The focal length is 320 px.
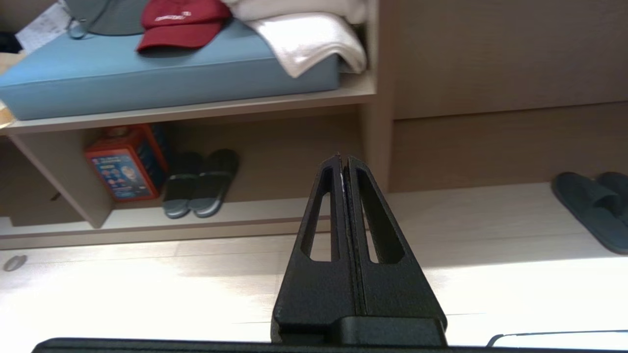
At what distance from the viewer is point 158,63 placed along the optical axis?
632 mm

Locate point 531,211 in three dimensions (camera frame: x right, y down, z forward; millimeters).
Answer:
(614, 96, 901)

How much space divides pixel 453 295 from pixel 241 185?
26.07 inches

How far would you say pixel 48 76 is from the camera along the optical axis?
0.644 meters

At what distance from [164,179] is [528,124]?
1284 millimetres

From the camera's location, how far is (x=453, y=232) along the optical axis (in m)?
0.880

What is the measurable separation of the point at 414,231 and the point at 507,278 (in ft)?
0.805

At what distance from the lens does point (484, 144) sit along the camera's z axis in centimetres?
110.9

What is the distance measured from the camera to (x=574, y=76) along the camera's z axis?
1.131m

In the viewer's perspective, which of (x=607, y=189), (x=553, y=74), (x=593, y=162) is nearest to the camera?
(x=607, y=189)

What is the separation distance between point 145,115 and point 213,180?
34.0 centimetres

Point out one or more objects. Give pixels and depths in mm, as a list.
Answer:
- slippers (591, 208): 848 mm

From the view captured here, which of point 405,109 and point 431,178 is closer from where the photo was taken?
point 431,178

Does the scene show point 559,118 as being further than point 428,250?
Yes

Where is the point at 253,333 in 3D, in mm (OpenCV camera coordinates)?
(-143, 364, 738)

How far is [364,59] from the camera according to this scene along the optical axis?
66.7 centimetres

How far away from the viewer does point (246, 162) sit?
1069mm

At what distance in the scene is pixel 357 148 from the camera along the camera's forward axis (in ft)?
3.457
